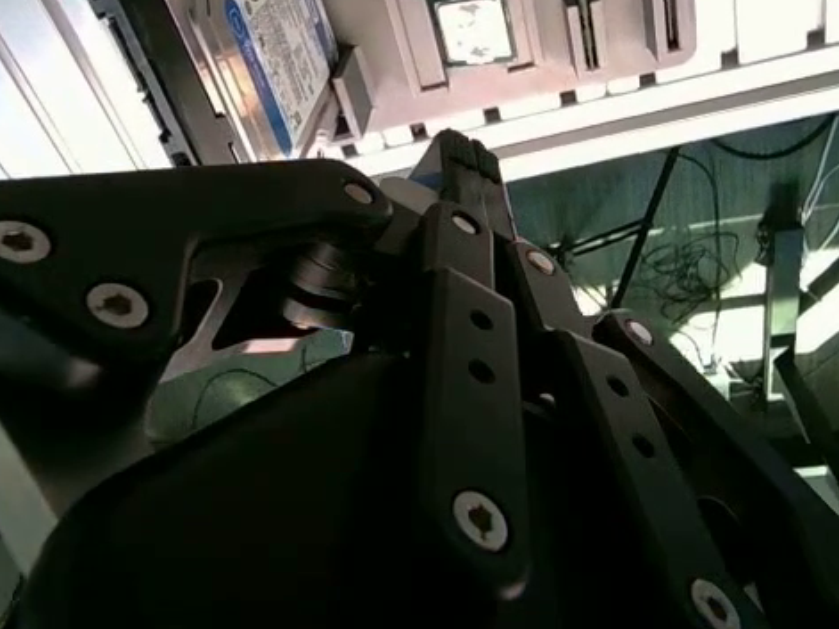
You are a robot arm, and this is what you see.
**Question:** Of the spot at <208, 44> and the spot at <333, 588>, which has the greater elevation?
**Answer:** The spot at <333, 588>.

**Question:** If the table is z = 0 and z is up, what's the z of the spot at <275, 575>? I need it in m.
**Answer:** Around 0.309 m.

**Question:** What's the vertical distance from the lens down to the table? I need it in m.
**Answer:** Around 0.342 m.

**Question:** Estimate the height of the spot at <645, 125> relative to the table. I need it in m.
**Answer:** Around 0.000 m.

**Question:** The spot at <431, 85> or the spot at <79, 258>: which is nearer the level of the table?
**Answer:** The spot at <431, 85>.

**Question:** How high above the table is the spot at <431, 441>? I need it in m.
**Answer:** Around 0.295 m.

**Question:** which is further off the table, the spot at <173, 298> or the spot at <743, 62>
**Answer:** The spot at <173, 298>.

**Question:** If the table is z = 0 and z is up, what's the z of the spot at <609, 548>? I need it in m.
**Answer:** Around 0.298 m.

